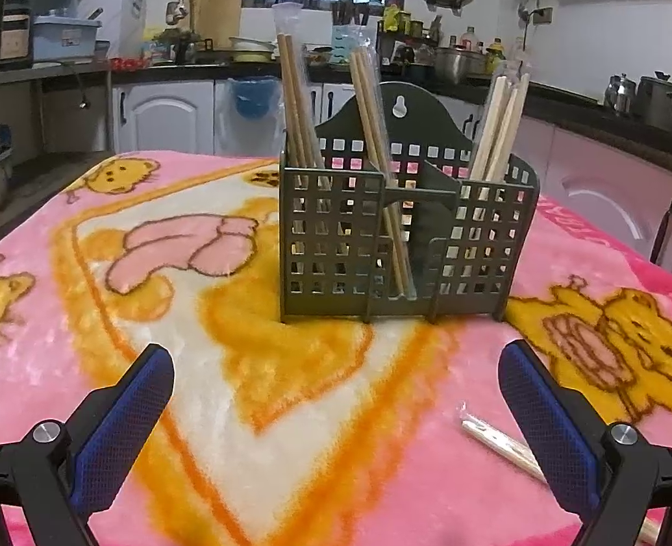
Of the spot at pixel (532, 147) and the spot at pixel (339, 471), which one is farther from the camera?
=> the spot at pixel (532, 147)
Let me know the depth of the spot at pixel (609, 33). No need to be exact.
=> 39 inches
What is the distance between the spot at pixel (75, 489) and the spot at pixel (126, 356), measured point to point? No need to be exact.
=> 7 inches
From where this photo was taken, how far away is the spot at pixel (52, 310)? No need to be exact.
=> 10 inches
Does the spot at pixel (126, 356) lie farther from the camera than the spot at pixel (17, 437)?
=> yep
Estimate how far from the lens the spot at pixel (75, 489) is. No need to be exact.
=> 2 inches
What's the as-the-crow-flies distance from the spot at pixel (52, 310) to the spot at pixel (532, 147)? No need to be exact.
=> 36 inches
